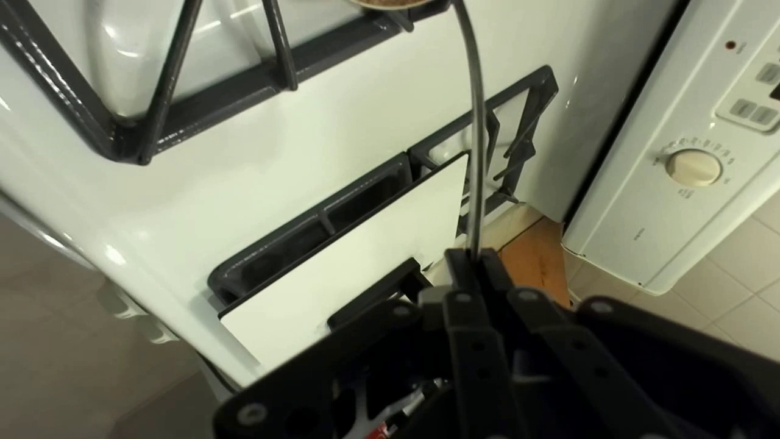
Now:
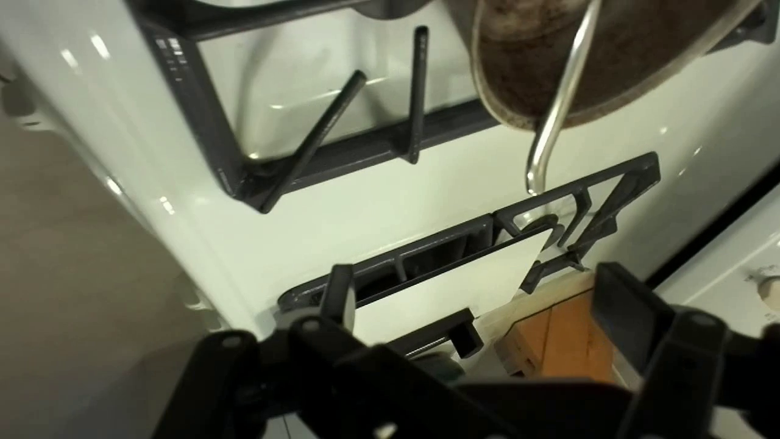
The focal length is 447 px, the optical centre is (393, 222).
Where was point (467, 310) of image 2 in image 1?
[411, 259]
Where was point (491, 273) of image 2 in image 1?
[423, 214]
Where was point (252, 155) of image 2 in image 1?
[122, 112]
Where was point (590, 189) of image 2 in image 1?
[495, 111]
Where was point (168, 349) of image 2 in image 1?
[143, 404]
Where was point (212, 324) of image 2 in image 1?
[155, 333]
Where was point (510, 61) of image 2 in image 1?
out of view
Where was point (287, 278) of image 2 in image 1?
[212, 255]
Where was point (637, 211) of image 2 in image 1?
[549, 131]
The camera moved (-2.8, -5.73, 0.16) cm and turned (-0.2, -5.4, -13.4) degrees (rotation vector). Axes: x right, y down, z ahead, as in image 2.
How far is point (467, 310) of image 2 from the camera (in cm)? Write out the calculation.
Match in image 1: (411, 259)
Lens distortion: small
With the camera's turn undone = (411, 259) rotated by (0.2, 5.4, 13.4) degrees = (444, 266)
Parallax in y = 266 - 310 = -44 px
Pixels from centre = 266 - 222 = 44 px
Depth = (focal length * move down - pixels from centre * move ahead) / parallax = (447 * (-5.73) - 44 * 0.16) / (-44) = (-2561.31 - 7.04) / (-44) = -2568.35 / (-44) = 58.4 cm
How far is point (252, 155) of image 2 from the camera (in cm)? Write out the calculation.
Match in image 1: (122, 112)
Lens distortion: small
With the camera's turn undone = (122, 112) rotated by (0.2, 5.4, 13.4) degrees = (207, 63)
Parallax in y = 63 - 155 = -92 px
Pixels from centre = 63 - 222 = -159 px
Depth = (focal length * move down - pixels from centre * move ahead) / parallax = (447 * (-5.73) - (-159) * 0.16) / (-92) = (-2561.31 - (-25.44)) / (-92) = -2535.87 / (-92) = 27.6 cm
